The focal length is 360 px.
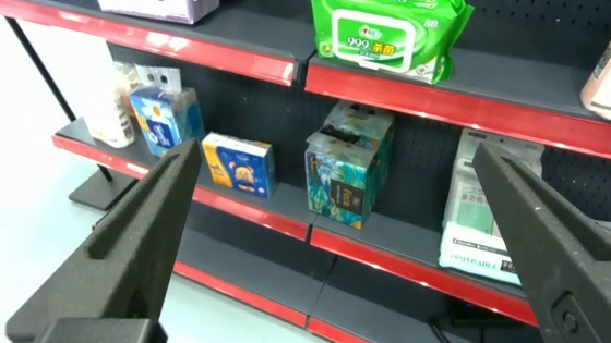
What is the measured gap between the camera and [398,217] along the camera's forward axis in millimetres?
800

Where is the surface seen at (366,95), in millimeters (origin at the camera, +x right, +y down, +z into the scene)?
(87, -108, 508)

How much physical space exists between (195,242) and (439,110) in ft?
2.898

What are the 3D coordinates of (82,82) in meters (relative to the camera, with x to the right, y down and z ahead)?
(-0.535, -0.215, 0.872)

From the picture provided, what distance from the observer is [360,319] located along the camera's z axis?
38.43 inches

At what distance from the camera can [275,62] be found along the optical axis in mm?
547

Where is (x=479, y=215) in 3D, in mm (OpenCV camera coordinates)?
(345, 86, 705)

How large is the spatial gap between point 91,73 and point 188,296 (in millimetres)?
668

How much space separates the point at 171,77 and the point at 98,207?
74.5 cm

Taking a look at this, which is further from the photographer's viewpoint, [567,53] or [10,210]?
[10,210]

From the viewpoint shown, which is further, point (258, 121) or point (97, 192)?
point (97, 192)

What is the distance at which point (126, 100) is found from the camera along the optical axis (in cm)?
89.9

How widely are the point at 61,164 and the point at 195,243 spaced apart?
2.595ft

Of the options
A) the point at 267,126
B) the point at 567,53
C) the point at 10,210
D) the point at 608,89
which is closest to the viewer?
the point at 608,89

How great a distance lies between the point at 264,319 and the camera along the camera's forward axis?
3.407 feet

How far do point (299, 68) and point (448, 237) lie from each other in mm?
442

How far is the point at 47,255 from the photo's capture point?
118.8 cm

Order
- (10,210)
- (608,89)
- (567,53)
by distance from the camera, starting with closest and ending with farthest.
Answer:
(608,89) < (567,53) < (10,210)

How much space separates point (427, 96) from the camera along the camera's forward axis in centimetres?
47.9

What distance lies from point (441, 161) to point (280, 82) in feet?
1.536

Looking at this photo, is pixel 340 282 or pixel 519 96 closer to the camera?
pixel 519 96

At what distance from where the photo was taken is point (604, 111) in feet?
1.361

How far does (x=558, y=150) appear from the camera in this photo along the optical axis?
73.5cm
